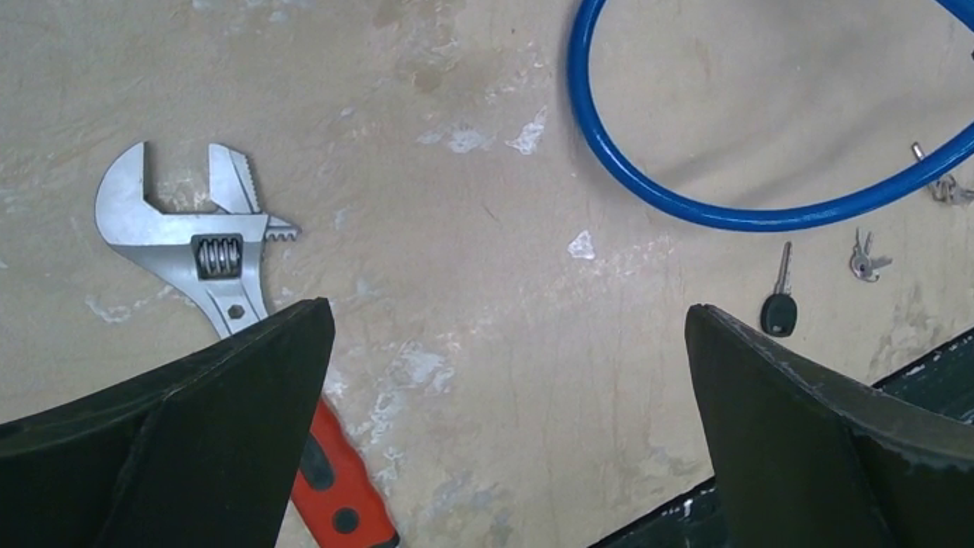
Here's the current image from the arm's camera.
What's the forward offset of the red-handled wrench @ column 200, row 249 from the fingertips along the tool axis (centimeters)?
About 9 centimetres
What's the forward offset of the key @ column 780, row 309 from the fingertips along the tool axis (centimeters)?
About 14 centimetres
Would you say the red-handled wrench @ column 200, row 249 is left or right of the gripper?
Left
In the left-right direction, how far is the key @ column 780, row 309 from the fingers (centimeters)?
17 centimetres to the right
